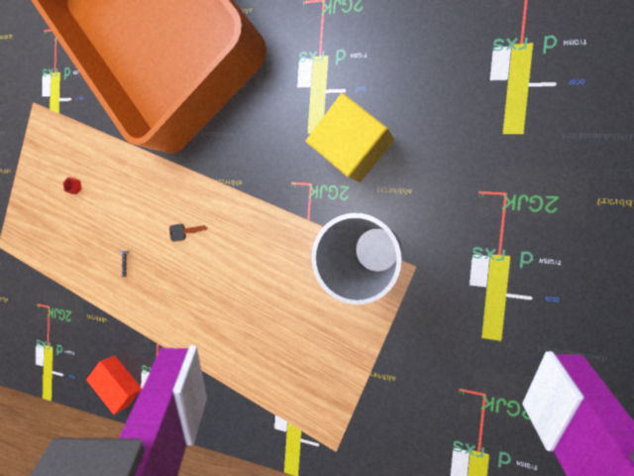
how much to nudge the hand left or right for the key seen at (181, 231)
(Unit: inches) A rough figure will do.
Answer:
left 7
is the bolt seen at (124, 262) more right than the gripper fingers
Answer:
No.
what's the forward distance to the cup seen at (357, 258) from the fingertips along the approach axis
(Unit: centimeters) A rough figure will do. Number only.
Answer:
24
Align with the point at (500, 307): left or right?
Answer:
right
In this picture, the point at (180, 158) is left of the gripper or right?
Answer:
left
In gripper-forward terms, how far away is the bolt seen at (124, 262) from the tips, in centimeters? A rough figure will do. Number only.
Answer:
32
